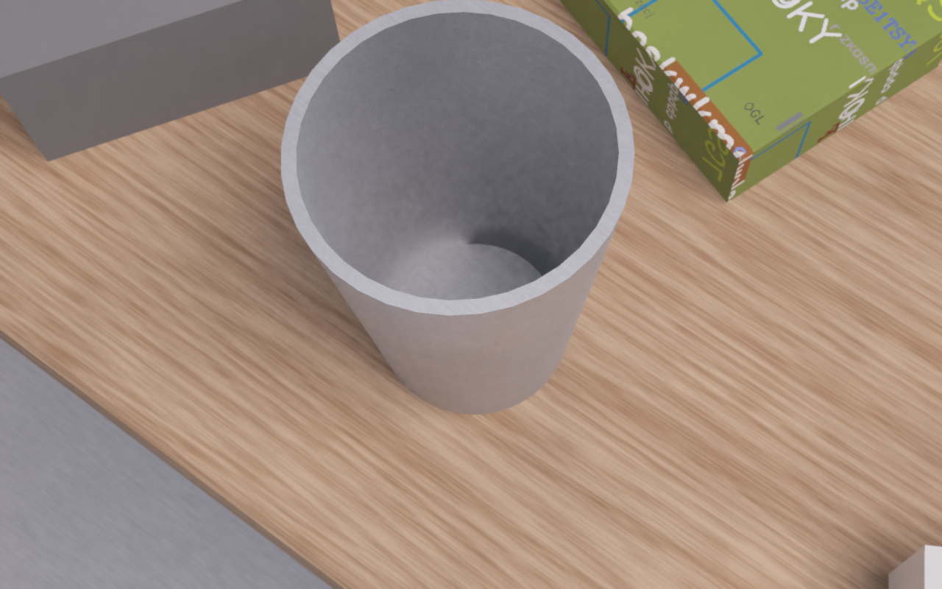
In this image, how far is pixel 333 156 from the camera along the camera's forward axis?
0.975 feet

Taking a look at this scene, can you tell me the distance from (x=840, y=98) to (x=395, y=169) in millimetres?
116

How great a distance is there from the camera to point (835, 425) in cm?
34.8

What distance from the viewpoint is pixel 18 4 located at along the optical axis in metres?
0.352

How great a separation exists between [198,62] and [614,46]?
110 mm

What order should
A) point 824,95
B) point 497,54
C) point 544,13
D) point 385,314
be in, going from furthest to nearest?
point 544,13 > point 824,95 > point 497,54 > point 385,314

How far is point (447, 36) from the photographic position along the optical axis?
0.954 feet

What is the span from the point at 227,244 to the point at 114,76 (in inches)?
2.02

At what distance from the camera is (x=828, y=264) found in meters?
0.364

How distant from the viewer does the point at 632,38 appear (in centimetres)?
36.5

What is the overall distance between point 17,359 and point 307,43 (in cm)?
88.9

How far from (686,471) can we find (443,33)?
0.126 m

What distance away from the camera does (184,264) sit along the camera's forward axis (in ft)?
1.218

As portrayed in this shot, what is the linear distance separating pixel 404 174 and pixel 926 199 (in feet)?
0.462

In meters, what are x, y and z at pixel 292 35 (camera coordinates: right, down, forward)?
(-0.047, -0.068, 0.371)

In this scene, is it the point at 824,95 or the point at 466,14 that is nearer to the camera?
the point at 466,14

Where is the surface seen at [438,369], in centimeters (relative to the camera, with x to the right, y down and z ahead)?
(-0.7, 1.6, 30.6)

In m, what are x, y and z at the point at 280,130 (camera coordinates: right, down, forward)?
(-0.052, -0.045, 0.385)

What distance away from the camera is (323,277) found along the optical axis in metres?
0.368

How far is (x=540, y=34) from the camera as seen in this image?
28.3 centimetres

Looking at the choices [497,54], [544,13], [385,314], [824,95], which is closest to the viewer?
[385,314]

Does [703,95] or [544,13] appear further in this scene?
[544,13]

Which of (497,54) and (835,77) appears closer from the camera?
(497,54)
